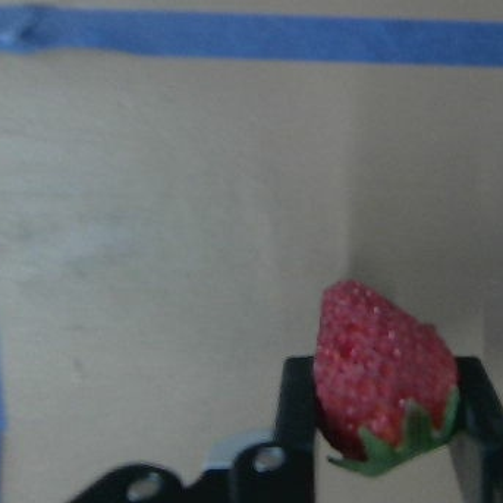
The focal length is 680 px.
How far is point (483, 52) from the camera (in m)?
0.154
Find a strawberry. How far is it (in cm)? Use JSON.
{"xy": [384, 373], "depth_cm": 12.6}
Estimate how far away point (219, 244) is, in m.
0.165
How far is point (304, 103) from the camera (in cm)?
15.7
